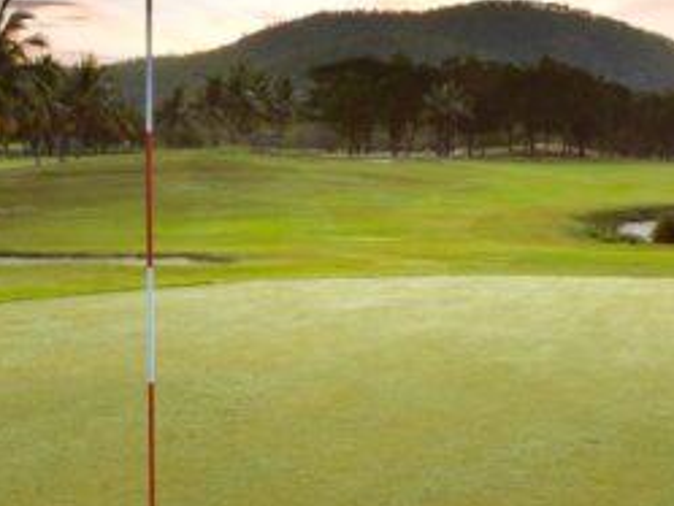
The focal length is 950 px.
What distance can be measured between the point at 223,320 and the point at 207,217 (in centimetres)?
3836

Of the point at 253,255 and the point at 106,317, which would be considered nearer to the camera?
the point at 106,317

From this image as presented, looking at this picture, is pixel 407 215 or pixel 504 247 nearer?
pixel 504 247

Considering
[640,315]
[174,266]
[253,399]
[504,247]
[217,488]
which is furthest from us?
[504,247]

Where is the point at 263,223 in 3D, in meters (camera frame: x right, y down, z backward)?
(-3.49, -1.45, -45.25)

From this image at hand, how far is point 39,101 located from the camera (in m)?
57.8

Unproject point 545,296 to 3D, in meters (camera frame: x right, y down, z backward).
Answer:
(3.12, 0.64, -14.39)

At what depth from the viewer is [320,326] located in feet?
38.1

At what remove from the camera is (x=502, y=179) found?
257 ft

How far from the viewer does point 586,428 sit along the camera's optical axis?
7166mm

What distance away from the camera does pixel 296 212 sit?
168ft

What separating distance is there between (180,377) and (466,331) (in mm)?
3885

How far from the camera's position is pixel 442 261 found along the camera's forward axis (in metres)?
24.9

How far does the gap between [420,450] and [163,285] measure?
11.5m

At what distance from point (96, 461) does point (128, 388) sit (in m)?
2.09

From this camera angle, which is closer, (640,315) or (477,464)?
(477,464)

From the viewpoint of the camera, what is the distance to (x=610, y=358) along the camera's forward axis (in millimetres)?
9695

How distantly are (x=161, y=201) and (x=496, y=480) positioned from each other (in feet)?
175

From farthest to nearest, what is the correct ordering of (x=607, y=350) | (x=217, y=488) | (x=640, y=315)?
(x=640, y=315) → (x=607, y=350) → (x=217, y=488)

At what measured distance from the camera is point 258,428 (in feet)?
23.3

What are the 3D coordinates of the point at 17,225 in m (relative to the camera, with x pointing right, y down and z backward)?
(-15.01, -1.29, -44.48)

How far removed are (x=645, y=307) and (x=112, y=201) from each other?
4938 centimetres

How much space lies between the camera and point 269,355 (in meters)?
9.73
